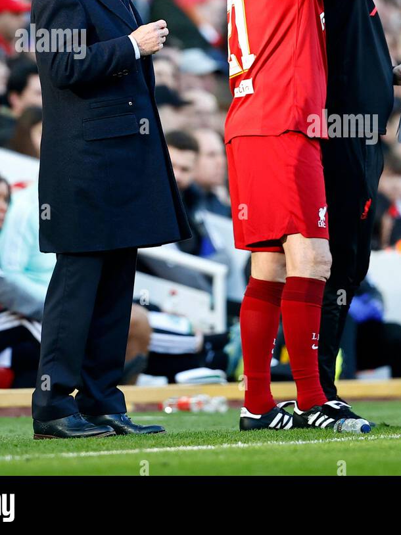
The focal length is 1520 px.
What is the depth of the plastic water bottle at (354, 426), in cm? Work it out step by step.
Opposite edges: (333, 427), (371, 427)
Real span ≈ 15.2 cm
Span in pixels = 371 - 333 = 38 px
Depth = focal length · real span / span in pixels = 1520 · 15.2 / 38 = 608.0 cm
